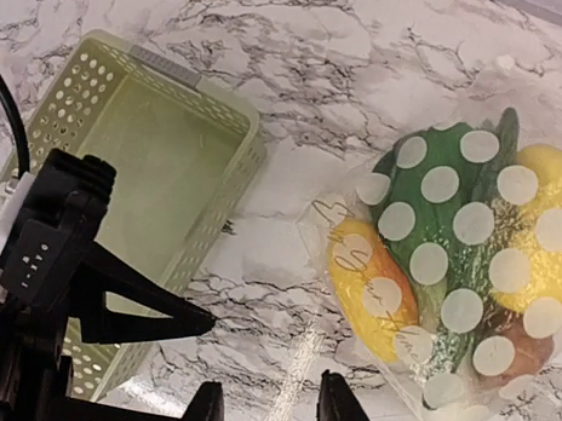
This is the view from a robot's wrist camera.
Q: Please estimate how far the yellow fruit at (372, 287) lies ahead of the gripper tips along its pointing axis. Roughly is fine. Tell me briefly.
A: I'd say 6 in.
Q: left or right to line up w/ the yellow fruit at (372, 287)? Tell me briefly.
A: Pretty sure it's right.
